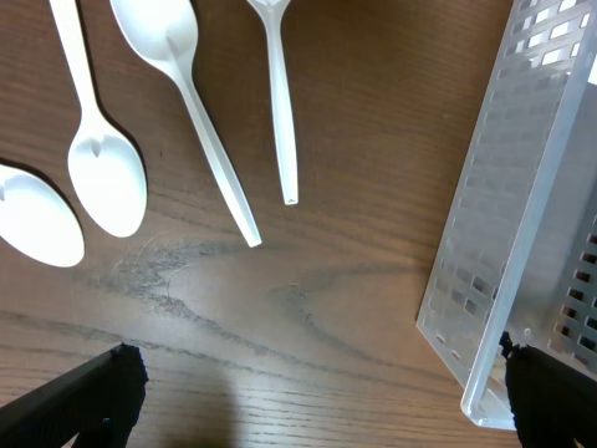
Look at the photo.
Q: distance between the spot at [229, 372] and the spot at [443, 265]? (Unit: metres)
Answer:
0.155 metres
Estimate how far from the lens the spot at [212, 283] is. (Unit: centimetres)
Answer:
24.9 centimetres
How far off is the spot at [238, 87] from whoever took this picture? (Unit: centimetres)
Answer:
23.0 centimetres
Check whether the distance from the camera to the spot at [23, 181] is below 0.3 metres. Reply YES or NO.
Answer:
YES
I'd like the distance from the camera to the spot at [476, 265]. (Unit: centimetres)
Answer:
21.6 centimetres
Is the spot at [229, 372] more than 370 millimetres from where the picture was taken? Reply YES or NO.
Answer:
NO
